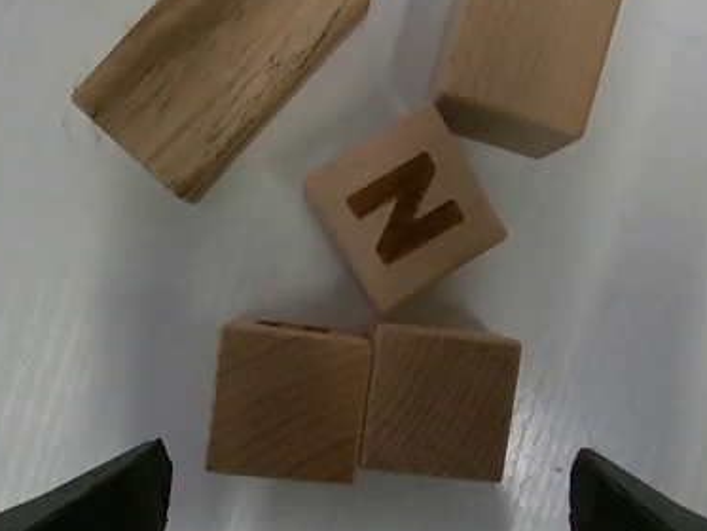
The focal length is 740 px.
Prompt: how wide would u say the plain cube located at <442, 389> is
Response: ~29mm

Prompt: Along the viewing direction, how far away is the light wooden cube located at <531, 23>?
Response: ~141mm

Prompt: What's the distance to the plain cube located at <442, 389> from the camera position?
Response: ~148mm

